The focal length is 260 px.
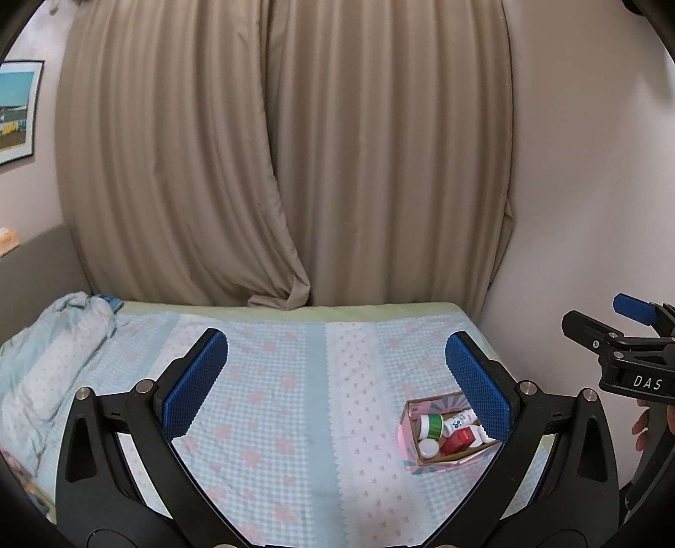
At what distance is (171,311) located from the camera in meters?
0.94

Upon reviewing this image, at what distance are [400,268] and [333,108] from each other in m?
0.67

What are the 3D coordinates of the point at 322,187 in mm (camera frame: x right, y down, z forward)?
(-49, -262, 882)

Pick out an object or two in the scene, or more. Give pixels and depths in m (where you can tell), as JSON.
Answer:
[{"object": "red cube", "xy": [459, 439], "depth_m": 0.409}, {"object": "green-banded jar", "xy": [430, 425], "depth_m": 0.485}, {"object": "small cardboard box", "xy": [407, 426], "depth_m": 0.483}, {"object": "crumpled blanket", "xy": [47, 358]}]

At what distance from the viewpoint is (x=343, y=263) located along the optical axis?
1025 mm

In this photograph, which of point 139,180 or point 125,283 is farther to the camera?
point 125,283

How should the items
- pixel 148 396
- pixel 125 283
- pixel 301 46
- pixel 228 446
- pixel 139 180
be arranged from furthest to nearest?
pixel 125 283, pixel 139 180, pixel 301 46, pixel 228 446, pixel 148 396

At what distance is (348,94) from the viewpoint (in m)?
0.75

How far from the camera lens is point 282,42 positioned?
0.65 meters

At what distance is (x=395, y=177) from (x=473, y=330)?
0.65 meters

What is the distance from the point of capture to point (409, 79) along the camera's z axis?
736mm

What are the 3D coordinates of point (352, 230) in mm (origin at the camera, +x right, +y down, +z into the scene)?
(59, -122, 977)

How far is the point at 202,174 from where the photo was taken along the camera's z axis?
31.29 inches

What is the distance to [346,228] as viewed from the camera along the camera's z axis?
38.10 inches

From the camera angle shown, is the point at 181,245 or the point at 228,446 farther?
the point at 181,245

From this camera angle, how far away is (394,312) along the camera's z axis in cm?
100.8

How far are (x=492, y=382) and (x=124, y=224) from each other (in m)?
1.27

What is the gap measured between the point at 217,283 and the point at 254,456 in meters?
0.75
